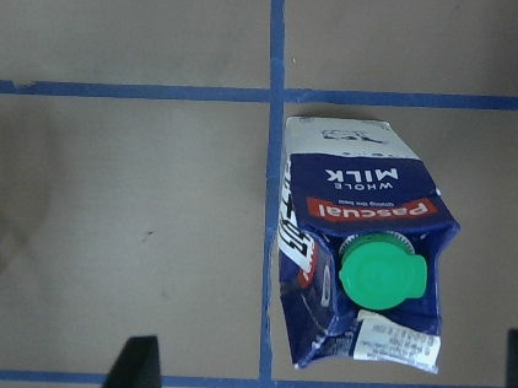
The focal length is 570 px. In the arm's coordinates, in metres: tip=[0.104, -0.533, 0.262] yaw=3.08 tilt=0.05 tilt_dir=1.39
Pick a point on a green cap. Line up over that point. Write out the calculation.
Green cap: at (382, 276)
Where the gripper would land: (317, 247)
Error right in the picture: about 0.027 m
Error up in the picture: about -0.011 m
Picture right, in the arm's axes = (cos(yaw), sin(yaw)) = (cos(3.08), sin(3.08)) = (-0.998, 0.062)
Picture up, in the arm's axes = (-sin(yaw), cos(yaw)) = (-0.062, -0.998)
Move = error right * picture right + error up * picture up = 0.027 * (-0.998, 0.062) + (-0.011) * (-0.062, -0.998) = (-0.026, 0.013) m
Target = tip + move = (0.104, -0.533) + (-0.026, 0.013) = (0.078, -0.520) m
Length of the move = sqrt((-0.026)^2 + 0.013^2) = 0.029 m
Lined up before moving (within 0.02 m)? 0.029 >= 0.02, so no
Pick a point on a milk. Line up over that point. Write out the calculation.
Milk: at (365, 249)
Where the gripper would land: (317, 247)
Error right in the picture: about 0.020 m
Error up in the picture: about 0.000 m
Picture right, in the arm's axes = (cos(yaw), sin(yaw)) = (cos(3.08), sin(3.08)) = (-0.998, 0.062)
Picture up, in the arm's axes = (-sin(yaw), cos(yaw)) = (-0.062, -0.998)
Move = error right * picture right + error up * picture up = 0.020 * (-0.998, 0.062) + 0.000 * (-0.062, -0.998) = (-0.020, 0.001) m
Target = tip + move = (0.104, -0.533) + (-0.020, 0.001) = (0.084, -0.532) m
Length of the move = sqrt((-0.020)^2 + 0.001^2) = 0.02002 m
Lined up before moving (within 0.02 m)? 0.02002 >= 0.02, so no
